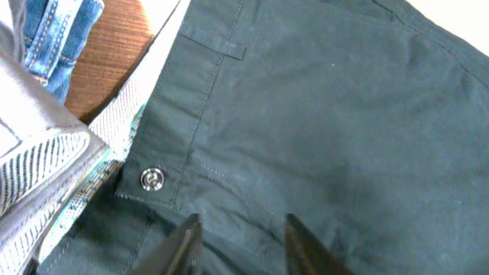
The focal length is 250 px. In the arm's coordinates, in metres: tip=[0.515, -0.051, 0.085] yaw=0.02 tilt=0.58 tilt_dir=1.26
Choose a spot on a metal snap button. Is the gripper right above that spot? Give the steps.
Metal snap button: pixel (153, 177)
Where the gripper would land: (217, 193)
Error right in the picture ≈ -0.047 m
Error up in the picture ≈ 0.012 m
Picture right, in the arm's axes = (cos(yaw), sin(yaw)) = (cos(0.02), sin(0.02)) = (1.000, 0.020)
Picture up, in the arm's axes = (-sin(yaw), cos(yaw)) = (-0.020, 1.000)
Move = error right × picture right + error up × picture up = -0.047 × (1.000, 0.020) + 0.012 × (-0.020, 1.000) = (-0.047, 0.011) m
Target = tip + move = (0.515, -0.051) + (-0.047, 0.011) = (0.468, -0.040) m
Length of the move = √((-0.047)² + 0.011²) = 0.048 m
Lined up (within 0.02 m)? 0.048 ≥ 0.02, so no
